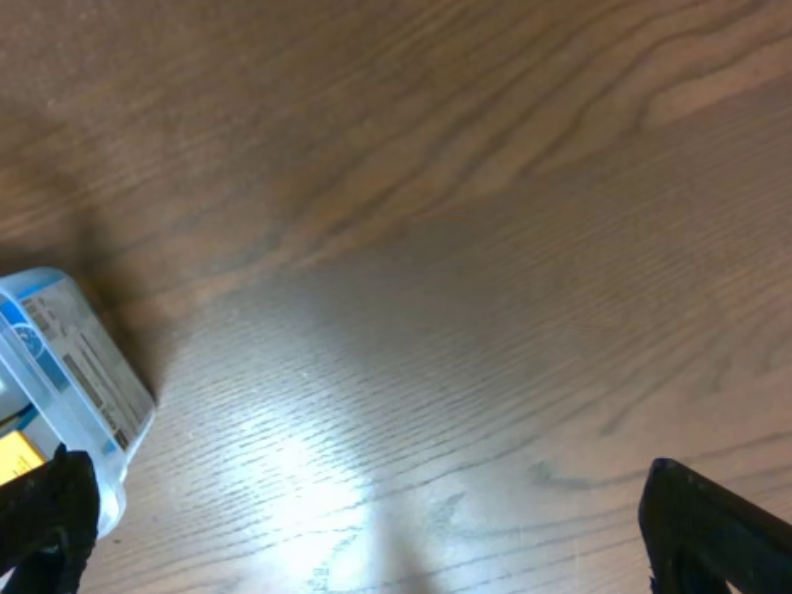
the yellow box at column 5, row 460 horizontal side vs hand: Left
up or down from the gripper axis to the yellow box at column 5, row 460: Down
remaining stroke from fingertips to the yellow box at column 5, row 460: 0.122 m
